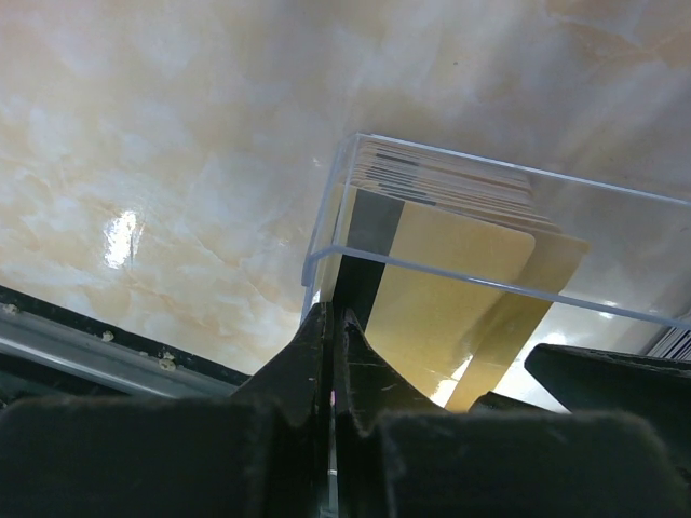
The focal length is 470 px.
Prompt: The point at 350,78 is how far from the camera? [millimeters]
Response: 135 millimeters or so.

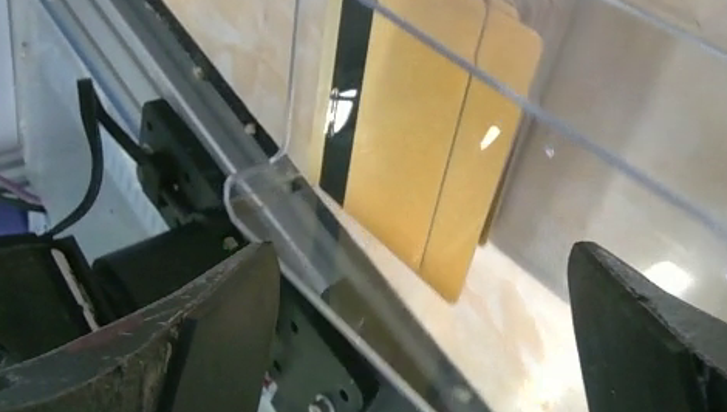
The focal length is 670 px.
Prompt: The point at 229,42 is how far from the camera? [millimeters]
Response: 304 millimeters or so.

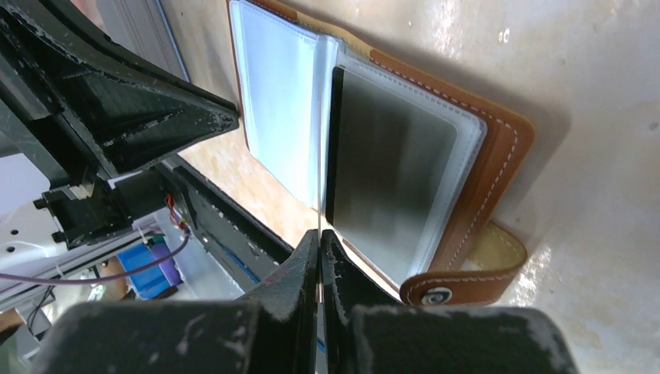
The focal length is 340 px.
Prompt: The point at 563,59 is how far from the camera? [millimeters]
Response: 80 millimeters or so.

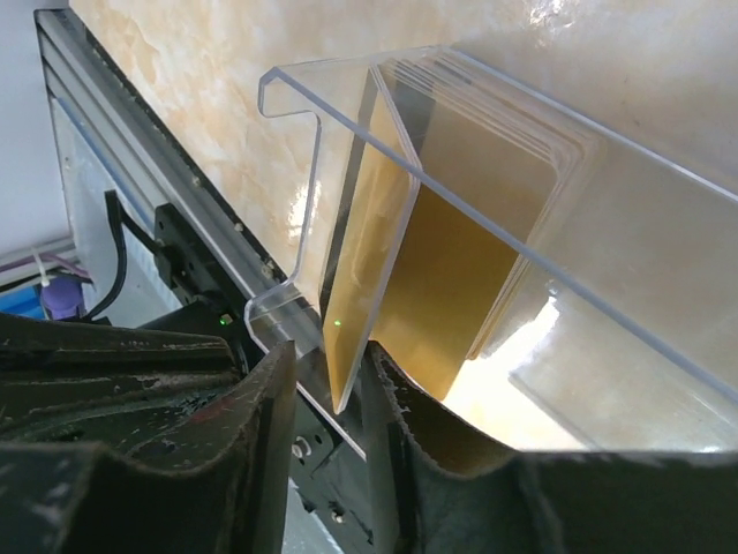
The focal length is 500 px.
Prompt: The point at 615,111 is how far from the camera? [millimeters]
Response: 122 millimeters or so.

